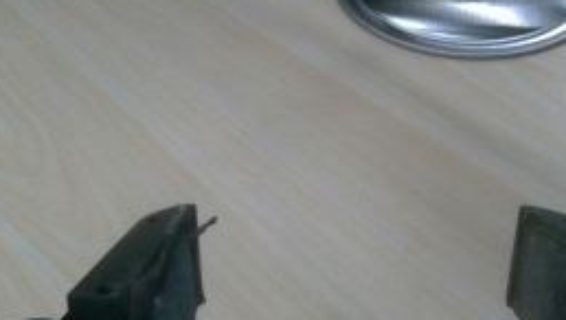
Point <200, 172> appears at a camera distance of 8.0 inches.
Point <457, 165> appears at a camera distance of 7.5 inches.
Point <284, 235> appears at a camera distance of 7.1 inches.
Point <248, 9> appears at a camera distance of 10.6 inches.
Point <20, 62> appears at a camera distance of 10.4 inches.
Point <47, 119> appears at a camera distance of 9.3 inches.
